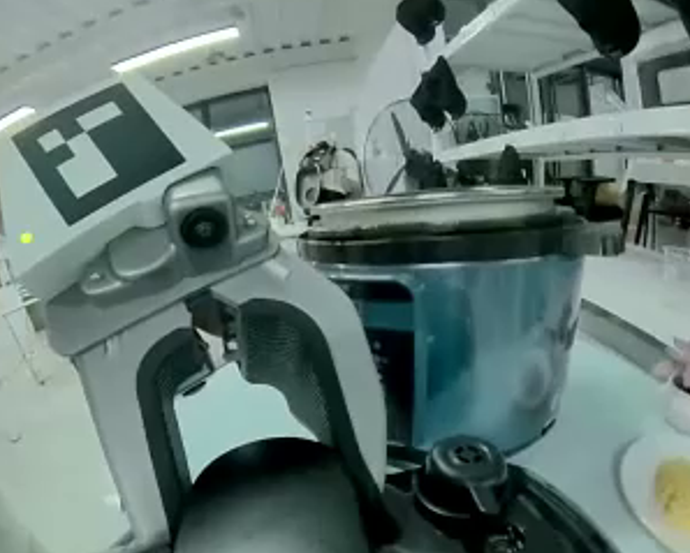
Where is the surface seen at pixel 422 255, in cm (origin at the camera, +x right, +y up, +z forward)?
(4.7, 1.3, 22.1)

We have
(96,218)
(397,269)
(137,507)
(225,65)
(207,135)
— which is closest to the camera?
(137,507)

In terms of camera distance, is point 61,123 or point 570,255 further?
point 570,255

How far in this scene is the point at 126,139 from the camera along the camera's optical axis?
4.88 inches

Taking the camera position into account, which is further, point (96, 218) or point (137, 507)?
point (96, 218)

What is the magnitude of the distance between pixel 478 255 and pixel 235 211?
149 mm

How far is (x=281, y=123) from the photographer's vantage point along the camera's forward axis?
473.8 cm

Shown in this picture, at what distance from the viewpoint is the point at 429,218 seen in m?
0.230

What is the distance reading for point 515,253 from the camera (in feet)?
0.716

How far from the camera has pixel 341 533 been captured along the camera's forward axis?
0.073 metres

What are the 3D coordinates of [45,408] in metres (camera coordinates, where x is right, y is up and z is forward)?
(-2.099, -0.807, 1.784)

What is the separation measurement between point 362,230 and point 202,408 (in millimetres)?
313

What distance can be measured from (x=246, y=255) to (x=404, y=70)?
5125mm

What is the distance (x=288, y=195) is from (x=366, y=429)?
4.971 m

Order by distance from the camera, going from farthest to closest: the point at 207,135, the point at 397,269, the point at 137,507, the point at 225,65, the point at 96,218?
the point at 225,65 > the point at 397,269 > the point at 207,135 > the point at 96,218 > the point at 137,507

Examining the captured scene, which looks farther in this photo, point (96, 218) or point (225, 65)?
point (225, 65)

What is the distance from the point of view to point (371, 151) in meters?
4.645

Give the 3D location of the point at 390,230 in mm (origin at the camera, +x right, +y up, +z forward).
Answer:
(29, 30, 236)

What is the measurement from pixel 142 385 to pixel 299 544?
0.271ft

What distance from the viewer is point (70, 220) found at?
0.342 feet

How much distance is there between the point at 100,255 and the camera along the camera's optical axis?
12.0 cm

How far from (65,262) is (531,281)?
0.250m

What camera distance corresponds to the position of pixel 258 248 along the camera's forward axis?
14.7 cm
